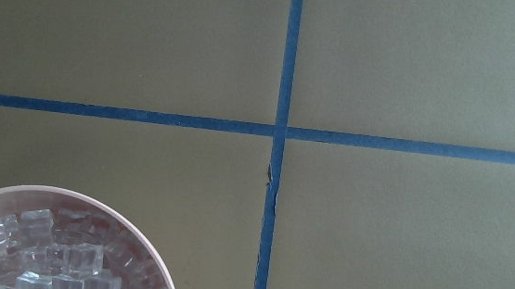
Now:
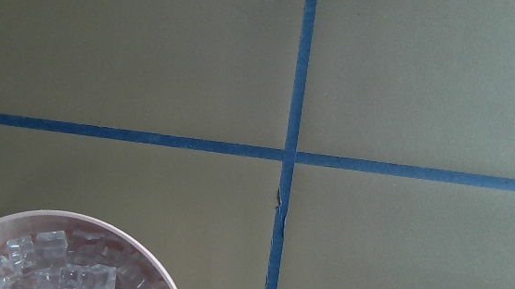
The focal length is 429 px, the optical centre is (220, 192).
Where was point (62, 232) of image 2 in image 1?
[48, 210]
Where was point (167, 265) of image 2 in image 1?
[157, 244]
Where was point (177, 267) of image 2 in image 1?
[167, 246]
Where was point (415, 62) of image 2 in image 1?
[407, 33]
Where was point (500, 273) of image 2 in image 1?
[496, 248]
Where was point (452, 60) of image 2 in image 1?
[445, 31]
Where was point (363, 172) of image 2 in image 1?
[355, 147]
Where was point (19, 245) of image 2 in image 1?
[3, 223]
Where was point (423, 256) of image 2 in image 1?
[417, 231]
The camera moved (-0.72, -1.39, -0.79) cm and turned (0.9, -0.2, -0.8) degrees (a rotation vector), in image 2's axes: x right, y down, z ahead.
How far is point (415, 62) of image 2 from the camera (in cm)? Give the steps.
Match in image 1: (407, 33)
Lens distortion: small
Corrected for the turn = (407, 33) rotated by (-0.9, 0.2, 0.8) degrees = (410, 43)
Parallax in y = 43 - 62 = -19 px
Pixels from centre = 43 - 192 = -149 px
Depth = (focal length * move down - pixels from centre * move ahead) / parallax = (429 * (-1.39) - (-149) * (-0.79)) / (-19) = (-596.31 - 117.71) / (-19) = -714.02 / (-19) = 37.6 cm
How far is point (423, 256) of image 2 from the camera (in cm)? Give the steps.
Match in image 1: (417, 231)
Lens distortion: small
Corrected for the turn = (417, 231) rotated by (-0.9, 0.2, 0.8) degrees = (419, 241)
Parallax in y = 241 - 256 = -15 px
Pixels from centre = 241 - 192 = 49 px
Depth = (focal length * move down - pixels from centre * move ahead) / parallax = (429 * (-1.39) - 49 * (-0.79)) / (-15) = (-596.31 - (-38.71)) / (-15) = -557.6 / (-15) = 37.2 cm
